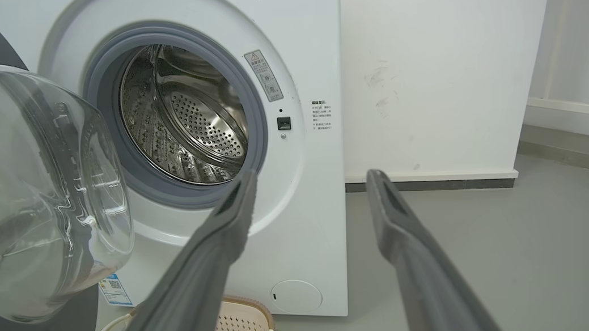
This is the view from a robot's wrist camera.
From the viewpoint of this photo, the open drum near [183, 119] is 85 centimetres away.
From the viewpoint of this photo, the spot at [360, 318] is 66 centimetres away.
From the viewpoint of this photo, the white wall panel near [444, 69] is 93 centimetres away.
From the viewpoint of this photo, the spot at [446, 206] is 101 centimetres away.
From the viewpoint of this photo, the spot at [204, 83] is 83 centimetres away.
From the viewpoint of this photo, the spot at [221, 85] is 82 centimetres away.
